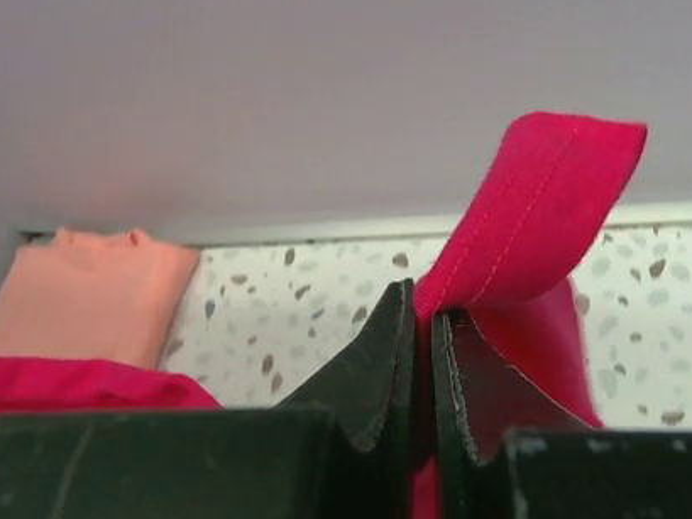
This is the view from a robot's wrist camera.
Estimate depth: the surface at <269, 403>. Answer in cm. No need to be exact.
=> 67 cm
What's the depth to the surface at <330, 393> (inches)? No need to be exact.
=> 3 in
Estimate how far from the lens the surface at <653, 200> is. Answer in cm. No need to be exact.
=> 60 cm
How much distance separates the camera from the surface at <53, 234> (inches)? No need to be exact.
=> 36 in
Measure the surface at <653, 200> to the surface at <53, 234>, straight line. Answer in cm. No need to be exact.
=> 73 cm
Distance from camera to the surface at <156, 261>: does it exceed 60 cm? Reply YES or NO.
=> YES
